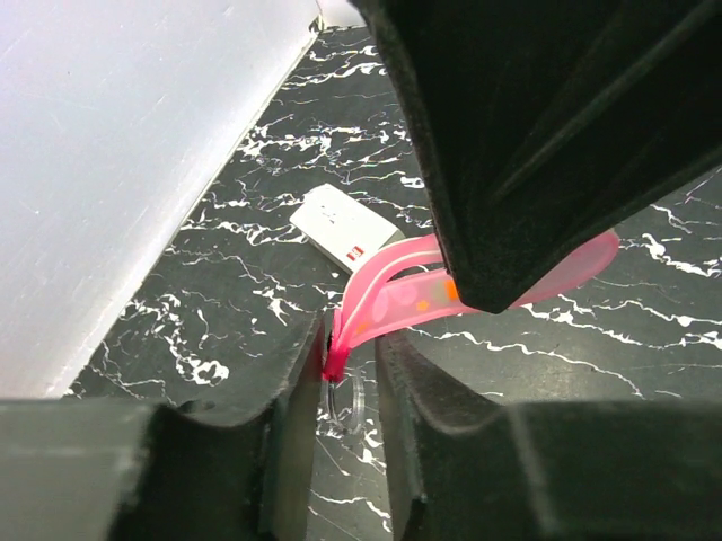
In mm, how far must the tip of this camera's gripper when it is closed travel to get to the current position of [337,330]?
14

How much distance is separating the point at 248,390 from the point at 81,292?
0.514m

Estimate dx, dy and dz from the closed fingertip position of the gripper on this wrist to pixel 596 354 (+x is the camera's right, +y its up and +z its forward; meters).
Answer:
(0.162, -0.034, 0.139)

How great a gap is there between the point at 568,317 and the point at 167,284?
0.419 meters

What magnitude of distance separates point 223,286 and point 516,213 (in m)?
0.418

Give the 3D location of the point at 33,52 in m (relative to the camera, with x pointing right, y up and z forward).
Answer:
(-0.321, 0.222, 0.439)

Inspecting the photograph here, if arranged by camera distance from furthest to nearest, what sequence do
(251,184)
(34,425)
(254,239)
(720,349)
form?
1. (251,184)
2. (254,239)
3. (720,349)
4. (34,425)

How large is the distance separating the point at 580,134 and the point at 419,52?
0.032m

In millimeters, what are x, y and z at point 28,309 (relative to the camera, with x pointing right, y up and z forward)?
(-349, -39, 470)

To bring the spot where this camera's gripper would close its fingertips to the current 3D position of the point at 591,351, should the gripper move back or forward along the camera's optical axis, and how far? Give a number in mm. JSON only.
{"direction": "forward", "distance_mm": 142}

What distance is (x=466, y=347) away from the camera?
32.7cm

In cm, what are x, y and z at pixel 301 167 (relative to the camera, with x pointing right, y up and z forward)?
(-6.1, 12.7, 53.0)

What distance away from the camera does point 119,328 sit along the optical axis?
0.505 m

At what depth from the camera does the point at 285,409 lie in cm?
7.7

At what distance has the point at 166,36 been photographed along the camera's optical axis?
0.544m

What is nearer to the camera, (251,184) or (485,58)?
(485,58)

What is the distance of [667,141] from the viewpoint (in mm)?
73

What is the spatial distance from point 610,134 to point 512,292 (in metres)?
0.043

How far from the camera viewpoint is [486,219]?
90 mm

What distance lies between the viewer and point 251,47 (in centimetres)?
64.7

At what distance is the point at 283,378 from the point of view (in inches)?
3.66

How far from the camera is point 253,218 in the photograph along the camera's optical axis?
1.688 feet

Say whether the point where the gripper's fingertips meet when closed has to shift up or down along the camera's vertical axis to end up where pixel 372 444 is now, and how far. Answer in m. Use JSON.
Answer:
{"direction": "down", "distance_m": 0.104}

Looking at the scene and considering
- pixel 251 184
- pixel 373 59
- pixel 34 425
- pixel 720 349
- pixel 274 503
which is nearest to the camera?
pixel 34 425

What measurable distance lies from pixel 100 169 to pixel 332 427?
40.3 cm

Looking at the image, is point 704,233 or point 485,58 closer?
point 485,58

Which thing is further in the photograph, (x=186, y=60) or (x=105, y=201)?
(x=186, y=60)
